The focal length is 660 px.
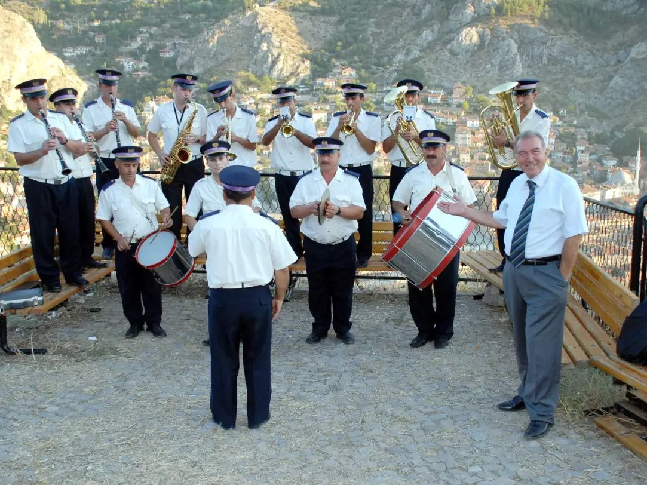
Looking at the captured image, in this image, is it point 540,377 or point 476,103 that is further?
point 476,103

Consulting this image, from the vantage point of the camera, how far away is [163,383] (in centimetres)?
536

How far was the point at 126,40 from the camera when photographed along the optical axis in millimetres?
55946

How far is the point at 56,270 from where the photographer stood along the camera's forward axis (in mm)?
6603

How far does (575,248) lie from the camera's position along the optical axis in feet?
13.6

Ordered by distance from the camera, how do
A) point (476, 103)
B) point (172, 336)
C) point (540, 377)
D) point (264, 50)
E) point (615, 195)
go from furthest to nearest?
point (264, 50)
point (476, 103)
point (615, 195)
point (172, 336)
point (540, 377)

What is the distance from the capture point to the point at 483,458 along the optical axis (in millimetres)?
4074

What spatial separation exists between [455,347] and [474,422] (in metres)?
1.58

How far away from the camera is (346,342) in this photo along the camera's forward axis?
6.29 meters

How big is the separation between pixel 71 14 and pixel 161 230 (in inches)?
2376

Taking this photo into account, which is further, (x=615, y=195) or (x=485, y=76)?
(x=485, y=76)

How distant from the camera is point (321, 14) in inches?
2195

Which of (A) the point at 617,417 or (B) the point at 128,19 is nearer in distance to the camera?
(A) the point at 617,417

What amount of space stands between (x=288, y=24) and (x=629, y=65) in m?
27.0

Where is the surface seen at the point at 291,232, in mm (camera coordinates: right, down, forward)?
(-359, -112, 7512)

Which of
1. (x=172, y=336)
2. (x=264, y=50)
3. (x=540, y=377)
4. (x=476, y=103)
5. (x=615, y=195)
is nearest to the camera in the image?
(x=540, y=377)

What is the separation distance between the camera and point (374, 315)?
7129mm

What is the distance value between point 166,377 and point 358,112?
11.2 feet

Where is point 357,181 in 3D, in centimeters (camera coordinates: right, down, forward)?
(31, -56, 610)

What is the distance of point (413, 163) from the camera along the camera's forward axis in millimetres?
6972

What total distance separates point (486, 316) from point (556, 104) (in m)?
43.5

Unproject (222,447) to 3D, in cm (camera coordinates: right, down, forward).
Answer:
(-65, 132, 427)

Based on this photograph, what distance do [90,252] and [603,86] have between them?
49.6 meters
